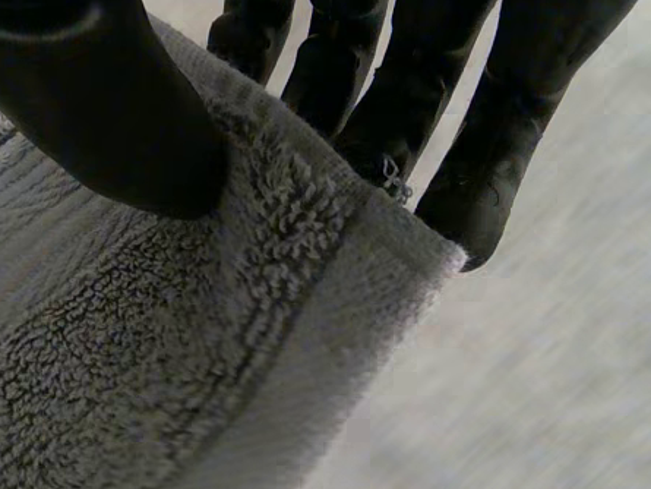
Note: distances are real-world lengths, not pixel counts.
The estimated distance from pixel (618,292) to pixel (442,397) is 17.8 centimeters.
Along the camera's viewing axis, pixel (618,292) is 52.0 centimeters out.
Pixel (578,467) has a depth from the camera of 52.5 centimeters.
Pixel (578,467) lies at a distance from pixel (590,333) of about 12.2 centimeters.
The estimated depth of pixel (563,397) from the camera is 52.8 centimeters.
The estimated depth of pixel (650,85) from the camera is 51.6 centimeters.
